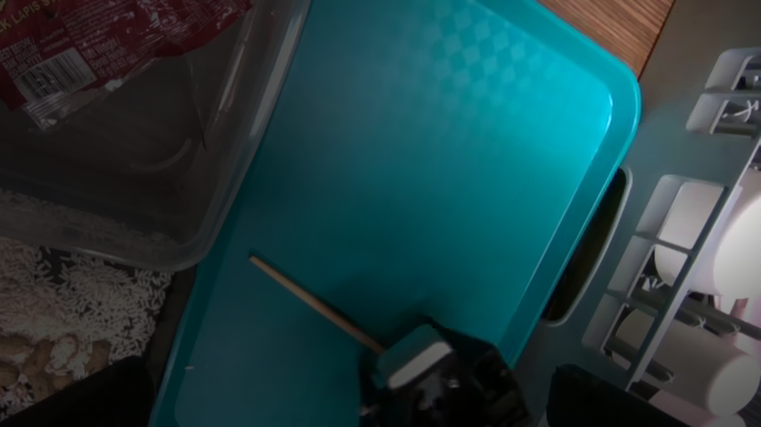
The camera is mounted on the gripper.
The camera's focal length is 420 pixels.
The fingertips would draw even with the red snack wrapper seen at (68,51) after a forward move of 14.9 cm.
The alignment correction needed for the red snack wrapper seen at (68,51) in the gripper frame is 13.8 cm left and 6.3 cm up.
